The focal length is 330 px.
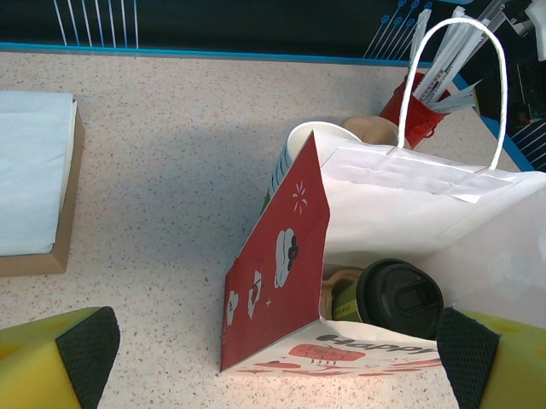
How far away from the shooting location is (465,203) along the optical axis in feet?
0.932

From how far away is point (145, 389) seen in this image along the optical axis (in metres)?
0.327

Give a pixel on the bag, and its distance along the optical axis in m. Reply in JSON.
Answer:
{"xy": [281, 256], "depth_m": 0.211}

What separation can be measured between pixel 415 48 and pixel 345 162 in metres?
0.378

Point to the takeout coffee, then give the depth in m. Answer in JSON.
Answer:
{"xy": [399, 298], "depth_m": 0.310}

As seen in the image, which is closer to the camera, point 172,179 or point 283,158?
point 283,158

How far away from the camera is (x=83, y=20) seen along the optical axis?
52.0 cm

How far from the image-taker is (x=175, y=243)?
0.413 meters

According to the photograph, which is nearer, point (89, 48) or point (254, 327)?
point (254, 327)

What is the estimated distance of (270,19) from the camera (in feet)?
2.044

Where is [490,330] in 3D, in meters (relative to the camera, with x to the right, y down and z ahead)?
(0.049, 0.028, 0.074)

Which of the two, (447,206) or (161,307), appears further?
(161,307)

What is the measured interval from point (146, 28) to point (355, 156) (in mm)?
516

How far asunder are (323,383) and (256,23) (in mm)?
606

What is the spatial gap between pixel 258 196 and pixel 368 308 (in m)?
0.237

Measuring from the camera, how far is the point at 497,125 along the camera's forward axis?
78.5 cm

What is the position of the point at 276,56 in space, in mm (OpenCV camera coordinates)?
(8, -301, 676)

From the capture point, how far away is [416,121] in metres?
0.544

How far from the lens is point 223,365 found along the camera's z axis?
0.339 meters
